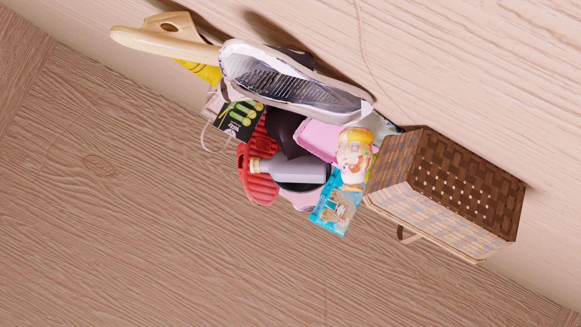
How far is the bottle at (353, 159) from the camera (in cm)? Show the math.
Opposite edges: (355, 126), (355, 191)
Actual size across the view ~ 11.1 cm
Size in pixels = 191 - 126 = 65 px
Focal length ~ 420 px
Distance from the camera = focal length * actual size / size in pixels = 420 * 11.1 / 65 = 71.7 cm
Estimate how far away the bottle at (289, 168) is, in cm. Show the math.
Opposite edges: (250, 161), (326, 173)
Actual size across the view ~ 16.6 cm
Size in pixels = sqrt((326 - 250)**2 + (173 - 161)**2) = 77 px
Distance from the camera = focal length * actual size / size in pixels = 420 * 16.6 / 77 = 90.5 cm
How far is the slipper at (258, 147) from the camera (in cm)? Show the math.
Opposite edges: (264, 112), (264, 206)
Actual size across the view ~ 21.8 cm
Size in pixels = 206 - 112 = 94 px
Distance from the camera = focal length * actual size / size in pixels = 420 * 21.8 / 94 = 97.4 cm
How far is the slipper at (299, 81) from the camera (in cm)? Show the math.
Opposite edges: (218, 62), (373, 101)
Actual size across the view ~ 24.7 cm
Size in pixels = sqrt((373 - 218)**2 + (101 - 62)**2) = 160 px
Distance from the camera = focal length * actual size / size in pixels = 420 * 24.7 / 160 = 64.8 cm
